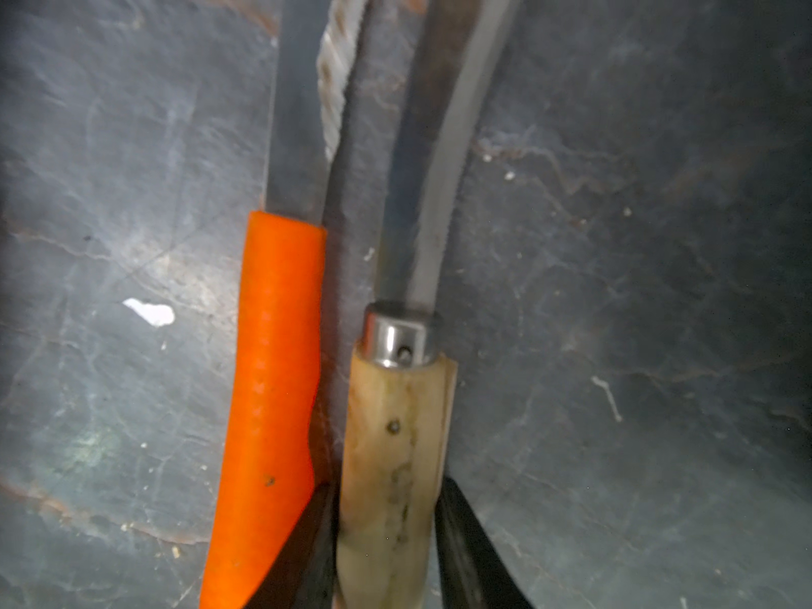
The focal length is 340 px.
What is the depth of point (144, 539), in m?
0.100
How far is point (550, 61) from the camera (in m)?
0.068
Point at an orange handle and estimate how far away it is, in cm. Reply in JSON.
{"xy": [266, 489], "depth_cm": 7.6}
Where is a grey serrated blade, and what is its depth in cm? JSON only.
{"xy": [465, 26], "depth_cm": 6.6}
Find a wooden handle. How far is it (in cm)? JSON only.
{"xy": [374, 489], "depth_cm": 7.4}
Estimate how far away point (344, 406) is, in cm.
8.9
